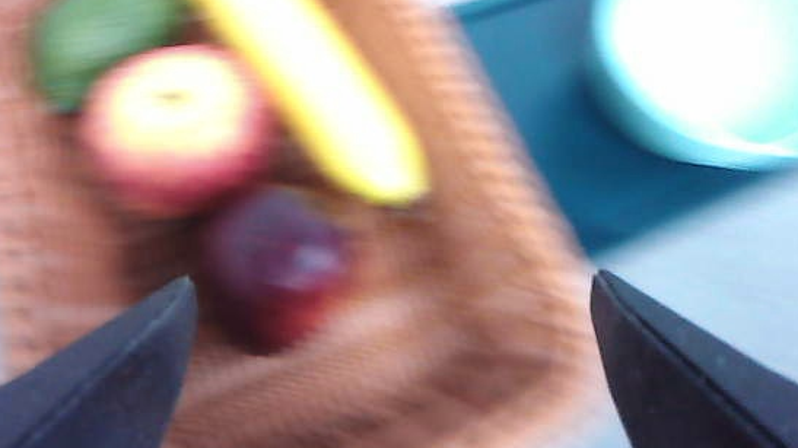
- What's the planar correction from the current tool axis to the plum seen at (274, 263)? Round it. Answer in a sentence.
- Aligning the claw with the plum seen at (274, 263) in gripper coordinates takes 2in to the left and 2in down.
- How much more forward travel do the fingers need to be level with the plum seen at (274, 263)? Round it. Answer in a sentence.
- The axial distance from the jaws to the plum seen at (274, 263) is 4in.
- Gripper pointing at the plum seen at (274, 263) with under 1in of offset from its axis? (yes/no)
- No
